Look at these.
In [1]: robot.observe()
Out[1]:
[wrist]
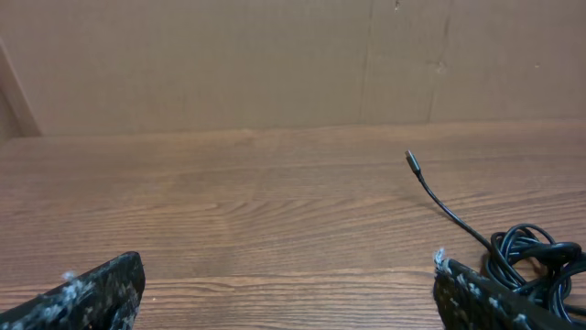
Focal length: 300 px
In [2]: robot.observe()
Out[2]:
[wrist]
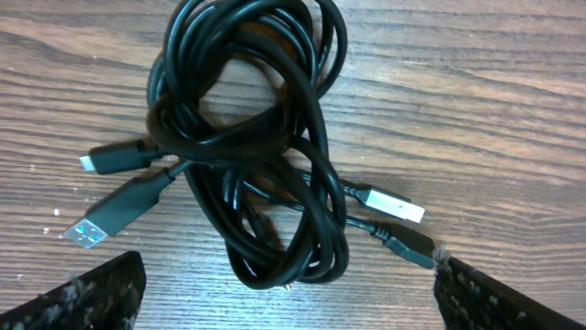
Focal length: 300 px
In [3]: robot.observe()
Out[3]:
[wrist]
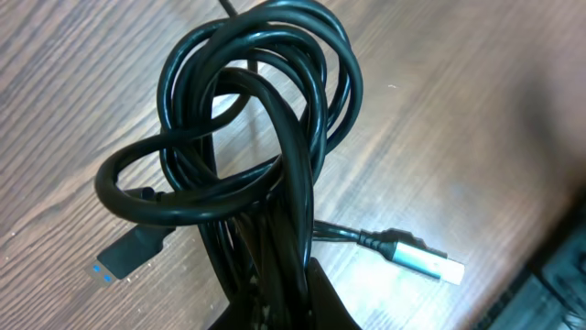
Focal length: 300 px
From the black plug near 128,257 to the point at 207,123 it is 5.7 cm.
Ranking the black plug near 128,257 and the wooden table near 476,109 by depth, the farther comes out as the wooden table.
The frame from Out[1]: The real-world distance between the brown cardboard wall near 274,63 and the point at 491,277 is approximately 47.1 cm.
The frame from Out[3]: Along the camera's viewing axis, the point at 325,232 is 27.5 cm out.
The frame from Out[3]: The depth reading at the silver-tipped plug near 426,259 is 29.1 cm.
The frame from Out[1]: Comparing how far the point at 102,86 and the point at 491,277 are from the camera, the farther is the point at 102,86.
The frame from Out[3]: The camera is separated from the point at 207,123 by 10.4 cm.
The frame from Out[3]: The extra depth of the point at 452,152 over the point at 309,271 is 21.6 cm.
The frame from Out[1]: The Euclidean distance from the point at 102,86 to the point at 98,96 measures 2.4 cm.
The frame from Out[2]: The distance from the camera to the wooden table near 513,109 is 15.4 cm.
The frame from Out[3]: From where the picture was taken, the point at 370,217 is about 28.2 cm away.
